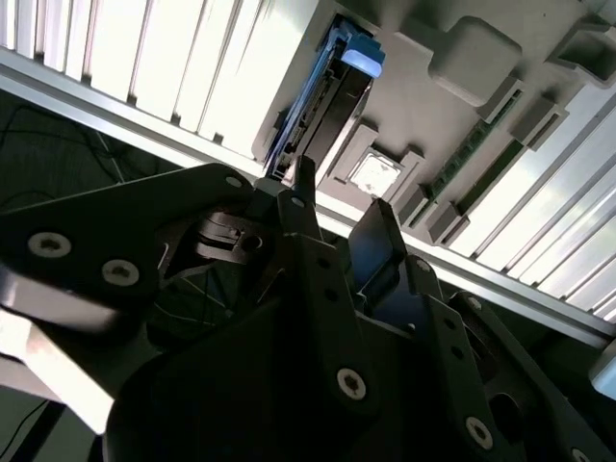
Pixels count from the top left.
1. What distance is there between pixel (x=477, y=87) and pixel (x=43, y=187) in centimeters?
154.9
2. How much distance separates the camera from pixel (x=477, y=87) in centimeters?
16.7
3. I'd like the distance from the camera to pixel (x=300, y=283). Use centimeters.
8.3
